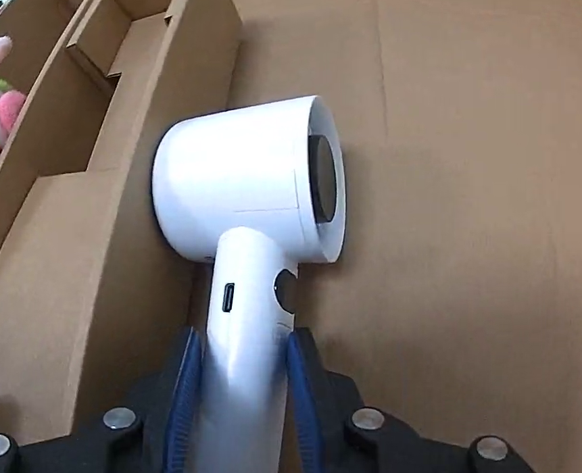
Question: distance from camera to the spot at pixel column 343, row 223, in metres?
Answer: 0.156 metres from the camera.

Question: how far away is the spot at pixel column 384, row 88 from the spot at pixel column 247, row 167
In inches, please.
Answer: 4.0 inches

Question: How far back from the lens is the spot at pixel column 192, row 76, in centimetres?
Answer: I'd say 16.7 centimetres.

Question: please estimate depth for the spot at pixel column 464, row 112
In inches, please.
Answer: That's 6.8 inches.

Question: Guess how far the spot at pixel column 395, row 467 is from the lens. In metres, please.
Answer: Roughly 0.066 metres from the viewpoint.

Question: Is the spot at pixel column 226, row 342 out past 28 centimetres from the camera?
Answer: No.

